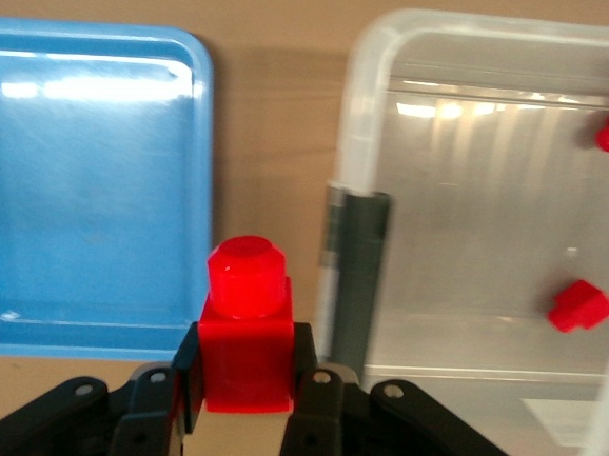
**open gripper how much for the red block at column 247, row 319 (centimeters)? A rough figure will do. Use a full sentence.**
The red block at column 247, row 319 is roughly 3 centimeters across.

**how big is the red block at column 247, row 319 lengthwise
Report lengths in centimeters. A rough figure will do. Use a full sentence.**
The actual length of the red block at column 247, row 319 is close to 6 centimeters.

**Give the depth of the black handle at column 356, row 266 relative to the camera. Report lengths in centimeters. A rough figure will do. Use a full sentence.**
Looking through the camera, the black handle at column 356, row 266 is about 26 centimeters away.

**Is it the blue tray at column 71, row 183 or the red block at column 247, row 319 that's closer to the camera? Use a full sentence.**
Of the blue tray at column 71, row 183 and the red block at column 247, row 319, the shallower in depth is the red block.

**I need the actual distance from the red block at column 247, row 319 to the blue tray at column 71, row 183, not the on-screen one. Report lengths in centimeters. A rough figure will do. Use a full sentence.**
As the crow flies, the red block at column 247, row 319 to the blue tray at column 71, row 183 is 34 centimeters.

